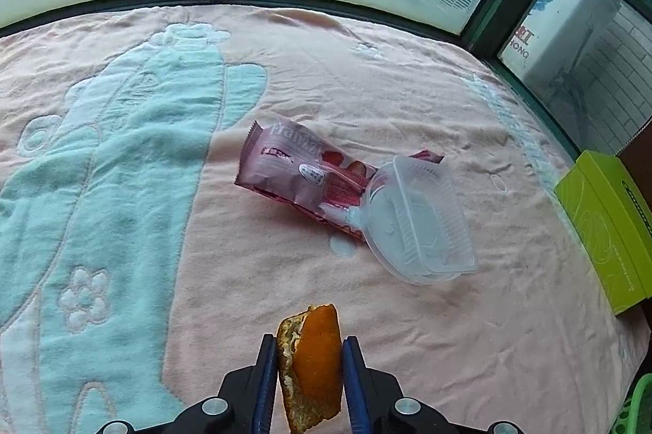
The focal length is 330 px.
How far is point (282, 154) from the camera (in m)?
0.212
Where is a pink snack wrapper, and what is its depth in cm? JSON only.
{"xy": [291, 165], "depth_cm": 21.0}
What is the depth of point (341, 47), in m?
0.389
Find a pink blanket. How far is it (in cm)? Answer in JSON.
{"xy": [522, 339], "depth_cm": 22.5}
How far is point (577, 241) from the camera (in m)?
0.332
